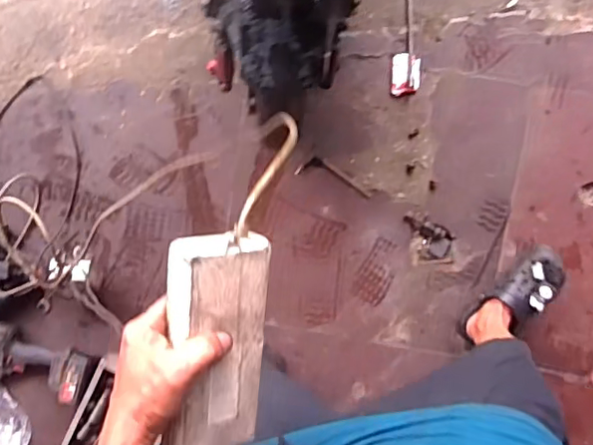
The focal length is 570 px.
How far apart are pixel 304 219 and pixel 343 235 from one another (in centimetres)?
9.5

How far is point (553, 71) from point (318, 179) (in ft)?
1.761

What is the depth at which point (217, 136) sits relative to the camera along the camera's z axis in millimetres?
1286

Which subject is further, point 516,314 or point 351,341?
point 351,341

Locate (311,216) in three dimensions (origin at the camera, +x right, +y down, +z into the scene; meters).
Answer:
(0.030, -0.014, 1.298)

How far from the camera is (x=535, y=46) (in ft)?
4.165

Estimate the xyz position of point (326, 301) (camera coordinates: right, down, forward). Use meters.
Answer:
(0.065, 0.181, 1.322)

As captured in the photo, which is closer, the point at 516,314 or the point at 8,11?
the point at 516,314

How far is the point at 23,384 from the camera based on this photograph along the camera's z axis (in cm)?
134.4

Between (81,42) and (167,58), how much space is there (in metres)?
0.203

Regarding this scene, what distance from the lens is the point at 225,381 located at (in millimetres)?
482

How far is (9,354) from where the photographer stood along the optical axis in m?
1.289

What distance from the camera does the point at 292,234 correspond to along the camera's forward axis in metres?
1.300

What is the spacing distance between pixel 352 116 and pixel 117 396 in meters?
0.962

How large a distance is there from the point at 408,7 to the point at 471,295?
0.640m

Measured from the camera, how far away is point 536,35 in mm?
1272

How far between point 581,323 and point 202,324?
1096 millimetres

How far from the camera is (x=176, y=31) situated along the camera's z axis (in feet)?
4.205

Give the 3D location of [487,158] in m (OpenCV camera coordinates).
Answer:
(0.408, -0.138, 1.294)

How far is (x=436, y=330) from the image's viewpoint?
4.309ft
